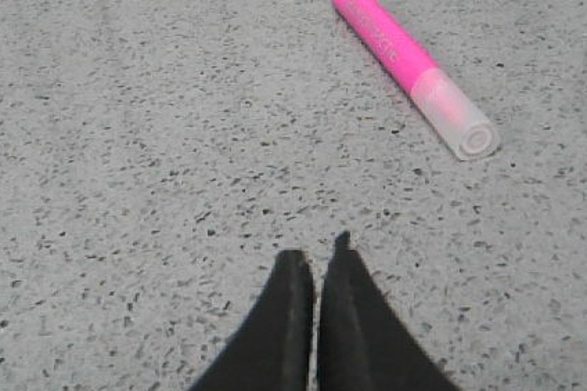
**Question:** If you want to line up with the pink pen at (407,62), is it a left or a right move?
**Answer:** Right

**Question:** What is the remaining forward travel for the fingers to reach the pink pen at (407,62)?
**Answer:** 13.9 cm

